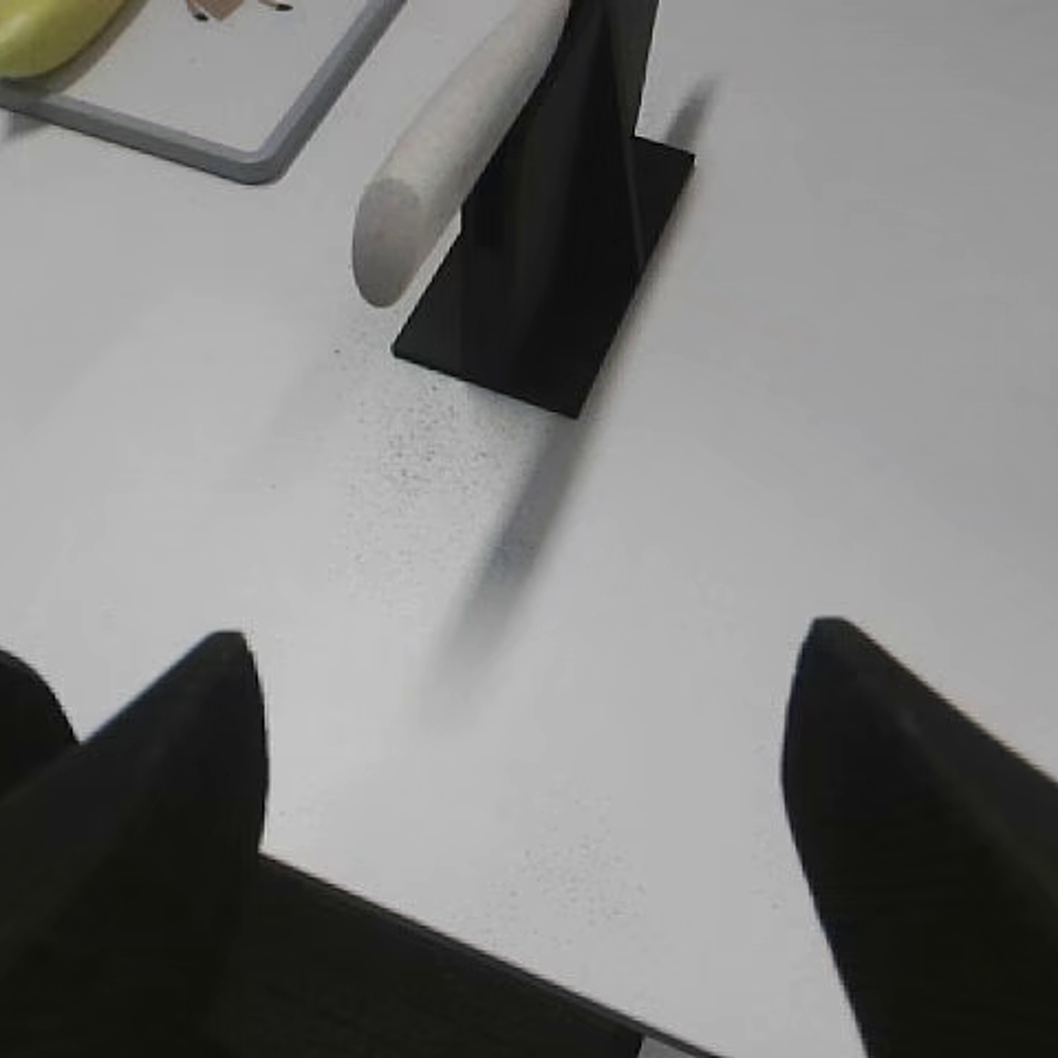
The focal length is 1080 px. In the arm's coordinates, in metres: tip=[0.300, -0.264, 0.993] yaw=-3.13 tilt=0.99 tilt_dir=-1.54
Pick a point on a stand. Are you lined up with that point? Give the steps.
Stand: at (552, 219)
Going straight down, the gripper lands at: (554, 992)
Offset right in the image ≈ 0.007 m
Offset up in the image ≈ 0.240 m
Image right, in the arm's axes = (cos(yaw), sin(yaw)) = (cos(-3.13), sin(-3.13)) = (-1.000, -0.012)
Image up, in the arm's axes = (-sin(yaw), cos(yaw)) = (0.012, -1.000)
Move = offset right * image right + offset up * image up = 0.007 * (-1.000, -0.012) + 0.240 * (0.012, -1.000) = (-0.004, -0.240) m
New position = tip + move = (0.300, -0.264) + (-0.004, -0.240) = (0.296, -0.504) m
Distance to move = sqrt((-0.004)^2 + (-0.240)^2) = 0.240 m
Lined up (within 0.02 m)? 0.240 >= 0.02, so no
